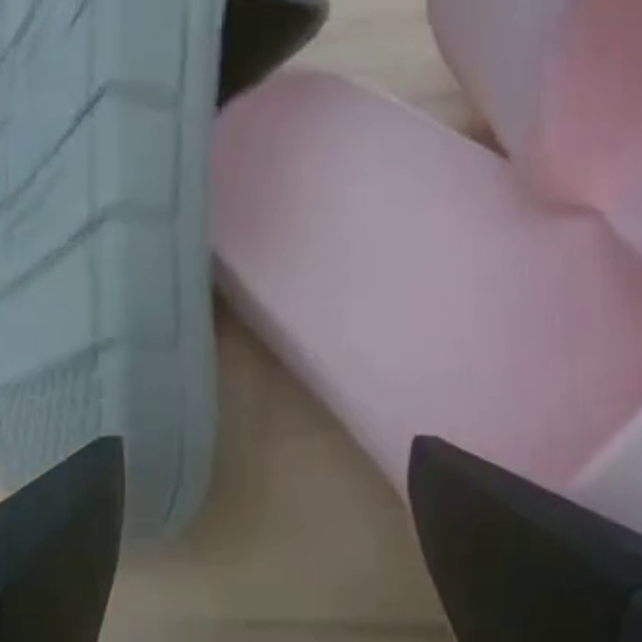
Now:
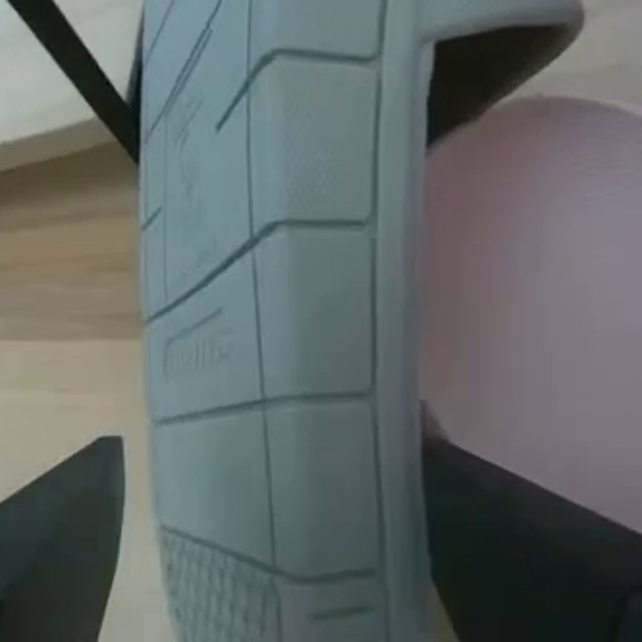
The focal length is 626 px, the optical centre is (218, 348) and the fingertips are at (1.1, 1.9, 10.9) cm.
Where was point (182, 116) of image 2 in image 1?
[35, 36]
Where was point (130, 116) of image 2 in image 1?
out of view
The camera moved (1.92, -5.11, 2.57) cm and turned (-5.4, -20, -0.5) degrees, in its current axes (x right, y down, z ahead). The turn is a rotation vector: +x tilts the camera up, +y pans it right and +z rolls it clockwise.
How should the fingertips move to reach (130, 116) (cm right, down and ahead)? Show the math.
Match in image 1: out of view, so can't triangulate
Depth by eye ≈ 18.0 cm
Right of the camera = (x - centre x) * depth / focal length = (130 - 218) * 18.0 / 626 = -2.5 cm
Down from the camera = (y - centre y) * depth / focal length = (116 - 348) * 18.0 / 626 = -6.7 cm
From the fingertips = (right, down, depth) - fingertips = (-2.5, -6.7, 18.0) - (1.1, 1.9, 10.9) = (-3.6, -8.6, 7.1) cm
Between the fingers? no
